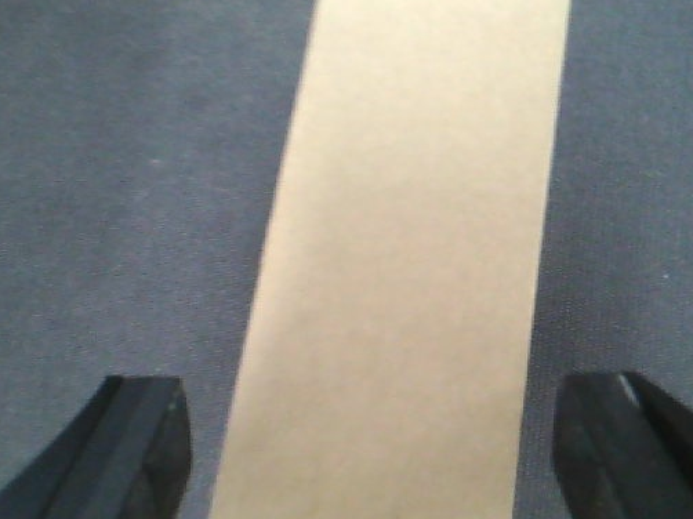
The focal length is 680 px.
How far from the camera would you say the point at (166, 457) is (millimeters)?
about 97 millimeters

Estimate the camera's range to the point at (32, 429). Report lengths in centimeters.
about 29.2 centimeters

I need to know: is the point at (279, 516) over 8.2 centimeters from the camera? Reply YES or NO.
YES

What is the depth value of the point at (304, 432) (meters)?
about 0.115 meters

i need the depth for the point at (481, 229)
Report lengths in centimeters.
about 12.2 centimeters

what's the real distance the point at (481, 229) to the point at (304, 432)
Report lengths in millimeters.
about 47 millimeters

